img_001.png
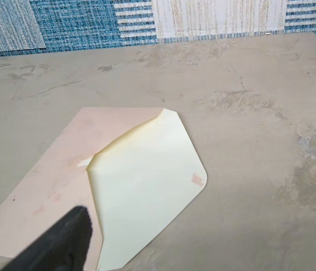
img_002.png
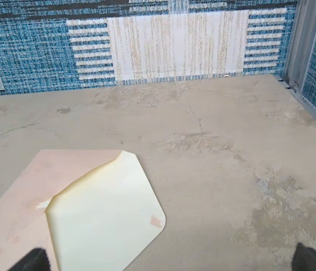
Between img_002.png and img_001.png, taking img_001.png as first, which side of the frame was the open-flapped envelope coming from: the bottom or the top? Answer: the top
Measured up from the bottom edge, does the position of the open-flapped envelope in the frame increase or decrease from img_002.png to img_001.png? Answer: increase
